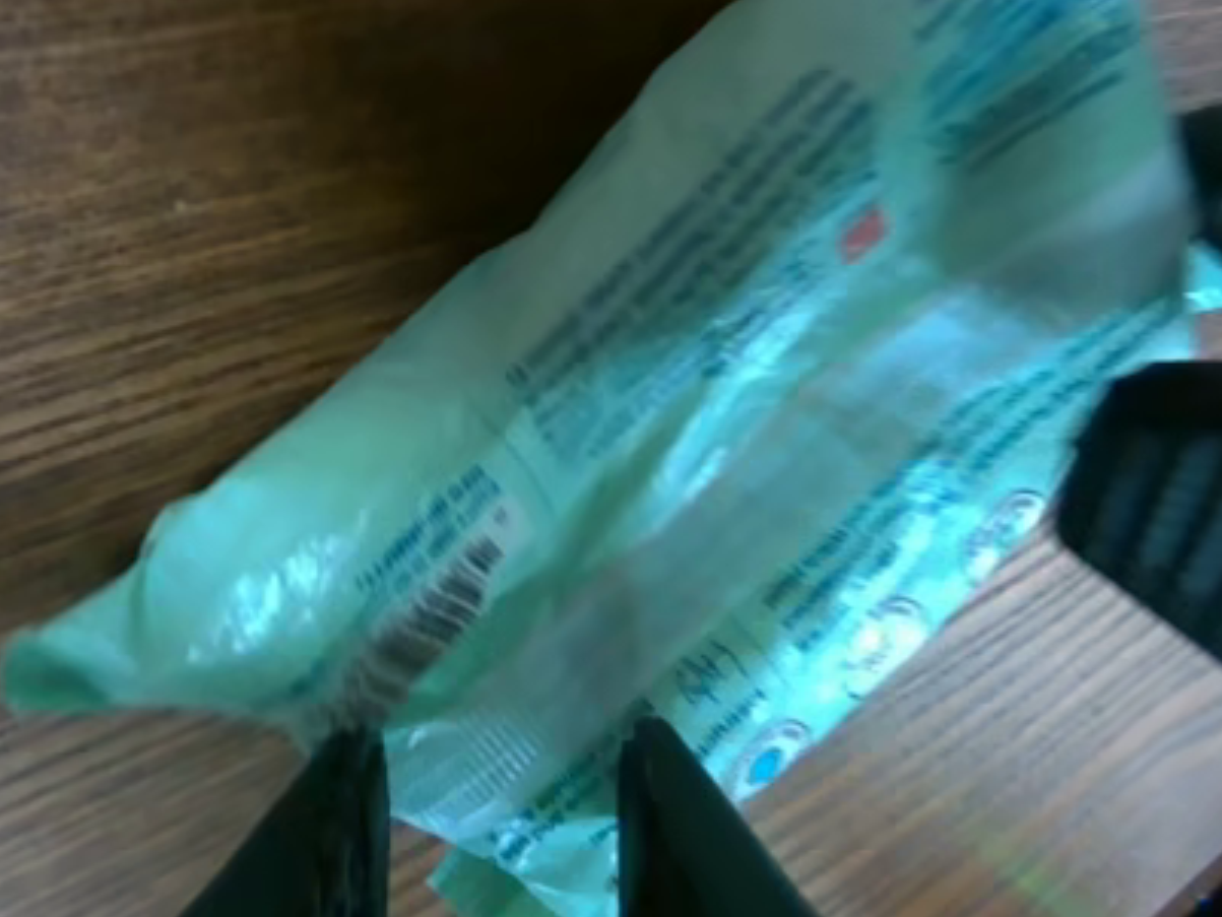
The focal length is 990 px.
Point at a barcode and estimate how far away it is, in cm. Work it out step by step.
Pixel: (415, 638)
Edge pixels: (336, 725), (501, 542)
Size in pixels = √((501 − 336)² + (725 − 542)²) = 246 px
Actual size ≈ 2.3 cm
Distance from the camera = focal length × actual size ÷ size in pixels = 990 × 2.3 ÷ 246 = 9.3 cm
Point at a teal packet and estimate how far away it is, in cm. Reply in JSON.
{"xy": [678, 467], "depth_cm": 9.8}
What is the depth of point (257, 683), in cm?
9.1
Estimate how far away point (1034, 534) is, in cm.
18.2
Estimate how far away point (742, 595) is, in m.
0.10
